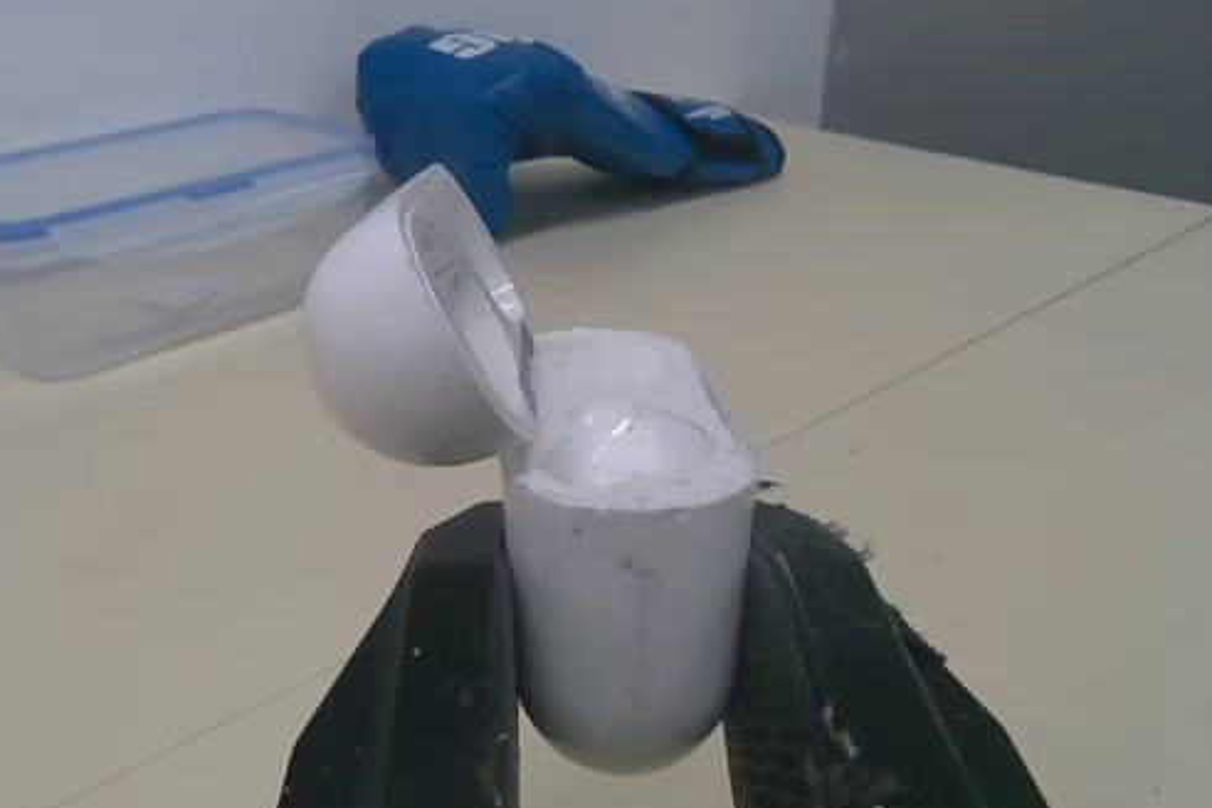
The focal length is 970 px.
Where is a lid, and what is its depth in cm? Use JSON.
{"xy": [420, 344], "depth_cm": 7.1}
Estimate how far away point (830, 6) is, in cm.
87.2
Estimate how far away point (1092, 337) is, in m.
0.435
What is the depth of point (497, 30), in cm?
66.8
